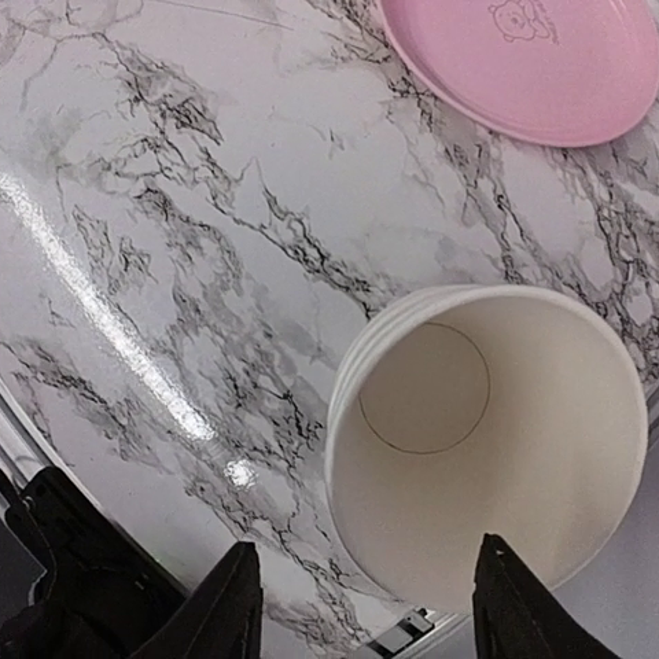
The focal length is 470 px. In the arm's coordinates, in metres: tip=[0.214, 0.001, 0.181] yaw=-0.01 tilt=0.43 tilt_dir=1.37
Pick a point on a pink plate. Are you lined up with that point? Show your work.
Pink plate: pixel (549, 72)
Where the gripper would land: (338, 407)
Error right in the image: about 0.135 m
Error up in the image: about 0.208 m
Image right, in the arm's axes = (cos(yaw), sin(yaw)) = (cos(-0.01), sin(-0.01)) = (1.000, -0.010)
Image up, in the arm's axes = (-sin(yaw), cos(yaw)) = (0.010, 1.000)
Move = error right * image right + error up * image up = 0.135 * (1.000, -0.010) + 0.208 * (0.010, 1.000) = (0.137, 0.207) m
Target = tip + move = (0.214, 0.001) + (0.137, 0.207) = (0.351, 0.208) m
Distance to move = sqrt(0.137^2 + 0.207^2) = 0.248 m
Lined up (within 0.02 m)? 0.248 >= 0.02, so no
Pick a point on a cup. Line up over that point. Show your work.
Cup: pixel (444, 411)
Where the gripper would land: (338, 407)
Error right in the image: about 0.055 m
Error up in the image: about 0.001 m
Image right, in the arm's axes = (cos(yaw), sin(yaw)) = (cos(-0.01), sin(-0.01)) = (1.000, -0.010)
Image up, in the arm's axes = (-sin(yaw), cos(yaw)) = (0.010, 1.000)
Move = error right * image right + error up * image up = 0.055 * (1.000, -0.010) + 0.001 * (0.010, 1.000) = (0.055, 0.000) m
Target = tip + move = (0.214, 0.001) + (0.055, 0.000) = (0.269, 0.001) m
Distance to move = sqrt(0.055^2 + 0.000^2) = 0.055 m
Lined up before the move (within 0.02 m)? 0.055 >= 0.02, so no
